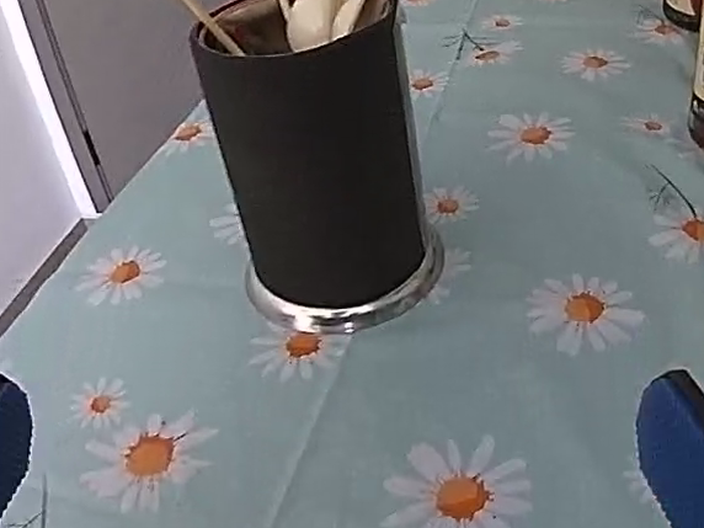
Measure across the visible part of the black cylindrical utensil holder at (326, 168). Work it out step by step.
Actual size ≈ 9.8 cm
Opposite edges: (227, 174), (415, 141)
Apparent size = √((415 - 227)² + (174 - 141)²) = 191 px
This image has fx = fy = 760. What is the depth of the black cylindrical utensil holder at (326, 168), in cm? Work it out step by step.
Distance = focal length × actual size / apparent size = 760 × 9.8 / 191 = 39.0 cm
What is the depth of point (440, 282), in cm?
42.9
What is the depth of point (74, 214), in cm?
207.3
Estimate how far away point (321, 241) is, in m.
0.391
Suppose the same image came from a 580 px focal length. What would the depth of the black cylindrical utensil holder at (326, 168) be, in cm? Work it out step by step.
Distance = focal length × actual size / apparent size = 580 × 9.8 / 191 = 29.8 cm
